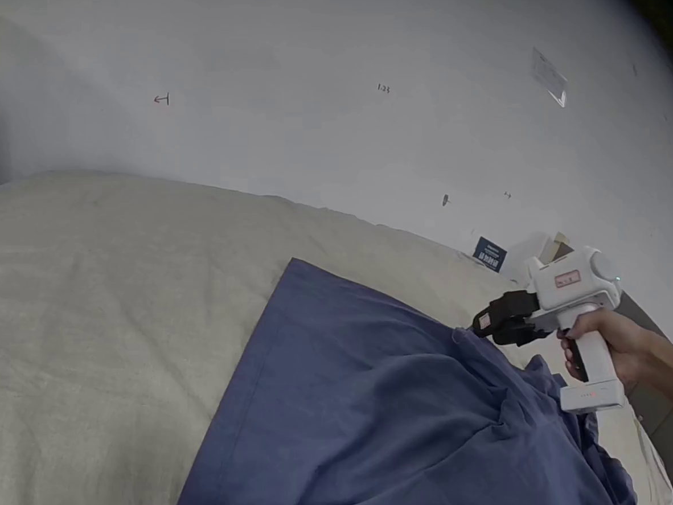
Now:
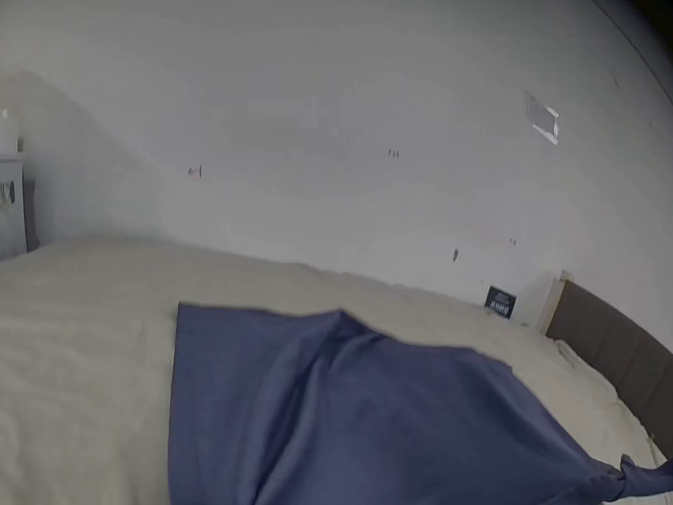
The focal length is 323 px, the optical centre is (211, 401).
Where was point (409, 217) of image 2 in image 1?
[398, 157]
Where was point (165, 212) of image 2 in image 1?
[129, 143]
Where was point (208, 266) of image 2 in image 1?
[168, 197]
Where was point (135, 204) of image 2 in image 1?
[97, 135]
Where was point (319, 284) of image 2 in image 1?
[293, 218]
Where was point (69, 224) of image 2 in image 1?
[27, 161]
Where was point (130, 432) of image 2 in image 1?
[35, 391]
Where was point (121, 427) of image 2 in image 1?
[27, 386]
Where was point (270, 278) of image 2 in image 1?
[238, 210]
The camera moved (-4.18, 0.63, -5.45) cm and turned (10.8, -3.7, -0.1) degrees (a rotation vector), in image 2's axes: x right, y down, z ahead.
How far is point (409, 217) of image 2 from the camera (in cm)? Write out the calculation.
Same point in image 1: (398, 157)
Lens distortion: too large to triangulate
Estimated depth: about 87.2 cm
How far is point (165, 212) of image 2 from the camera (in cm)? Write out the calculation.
Same point in image 1: (129, 143)
Lens distortion: too large to triangulate
Estimated depth: about 98.8 cm
